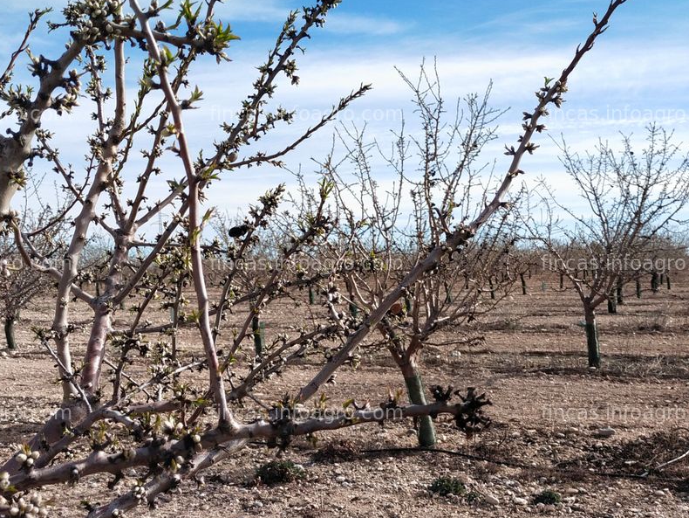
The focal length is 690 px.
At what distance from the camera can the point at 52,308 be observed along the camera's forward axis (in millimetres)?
31943

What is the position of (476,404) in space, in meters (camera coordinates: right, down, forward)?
(0.26, 0.29, 1.39)

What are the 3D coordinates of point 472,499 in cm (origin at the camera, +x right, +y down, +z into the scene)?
(118, 222, 641)

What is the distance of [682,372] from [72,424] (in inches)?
477

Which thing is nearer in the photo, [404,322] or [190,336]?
[404,322]

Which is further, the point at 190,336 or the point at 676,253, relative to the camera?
the point at 676,253

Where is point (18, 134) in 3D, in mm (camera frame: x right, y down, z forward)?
(-842, -320, 1744)

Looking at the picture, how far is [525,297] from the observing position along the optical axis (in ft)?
102

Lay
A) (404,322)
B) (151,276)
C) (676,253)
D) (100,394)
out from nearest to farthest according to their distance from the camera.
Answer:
(100,394)
(151,276)
(404,322)
(676,253)

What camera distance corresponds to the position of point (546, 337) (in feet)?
56.7

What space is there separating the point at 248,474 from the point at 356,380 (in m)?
4.71

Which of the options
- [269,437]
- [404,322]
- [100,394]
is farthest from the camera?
[404,322]

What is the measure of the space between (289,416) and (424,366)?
39.0 feet

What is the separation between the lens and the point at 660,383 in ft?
37.4

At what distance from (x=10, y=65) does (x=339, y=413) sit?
2224 millimetres

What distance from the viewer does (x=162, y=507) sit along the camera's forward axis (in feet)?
20.5

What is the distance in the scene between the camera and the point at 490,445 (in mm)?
7906

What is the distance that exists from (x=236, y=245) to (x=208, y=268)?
1468cm

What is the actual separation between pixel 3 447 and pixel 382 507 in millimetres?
4721

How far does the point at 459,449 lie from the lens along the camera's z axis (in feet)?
26.0

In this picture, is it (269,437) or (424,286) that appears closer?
(269,437)

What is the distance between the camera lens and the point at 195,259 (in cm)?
148

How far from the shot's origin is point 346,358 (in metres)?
1.90
